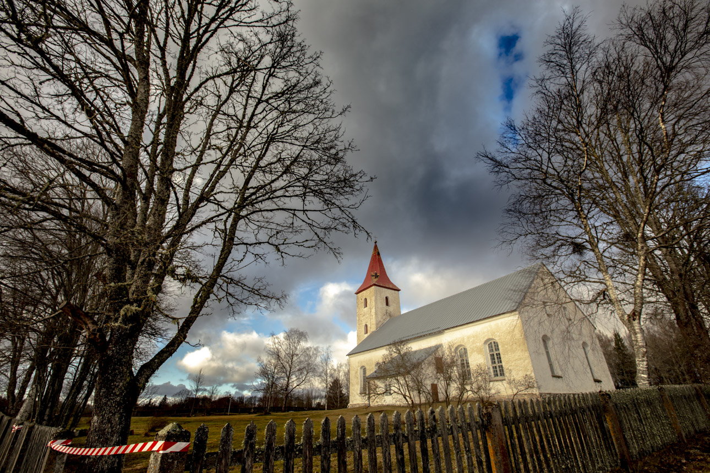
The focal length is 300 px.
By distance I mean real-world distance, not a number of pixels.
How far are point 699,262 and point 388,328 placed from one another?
26032 millimetres

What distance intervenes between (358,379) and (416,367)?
16333 mm

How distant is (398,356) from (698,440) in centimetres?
1340

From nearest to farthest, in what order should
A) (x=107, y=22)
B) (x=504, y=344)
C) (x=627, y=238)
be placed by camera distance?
(x=107, y=22), (x=627, y=238), (x=504, y=344)

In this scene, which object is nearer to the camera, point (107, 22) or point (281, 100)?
point (107, 22)

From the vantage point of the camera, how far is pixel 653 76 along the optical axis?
8.71m

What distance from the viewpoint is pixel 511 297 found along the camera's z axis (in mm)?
22219

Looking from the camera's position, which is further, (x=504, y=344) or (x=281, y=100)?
(x=504, y=344)

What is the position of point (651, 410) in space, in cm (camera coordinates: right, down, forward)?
(707, 415, 720)

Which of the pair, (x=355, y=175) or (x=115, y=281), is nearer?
(x=115, y=281)

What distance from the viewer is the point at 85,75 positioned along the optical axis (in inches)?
143

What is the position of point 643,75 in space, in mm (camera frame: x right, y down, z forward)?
(8450, -4721, 8867)

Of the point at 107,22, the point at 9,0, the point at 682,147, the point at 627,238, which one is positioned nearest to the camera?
the point at 9,0

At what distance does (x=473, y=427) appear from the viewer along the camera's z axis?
13.5ft

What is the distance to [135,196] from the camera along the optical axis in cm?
433

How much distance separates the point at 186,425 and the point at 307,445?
2299cm

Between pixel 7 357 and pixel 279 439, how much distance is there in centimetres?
857

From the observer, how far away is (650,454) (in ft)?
22.0

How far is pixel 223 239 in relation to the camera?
4945 mm

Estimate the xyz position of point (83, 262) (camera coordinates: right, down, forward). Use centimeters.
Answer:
(-891, 86, 991)

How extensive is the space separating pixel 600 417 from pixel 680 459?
2.47 meters

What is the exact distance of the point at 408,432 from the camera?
11.5 feet

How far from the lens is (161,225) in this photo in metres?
4.34
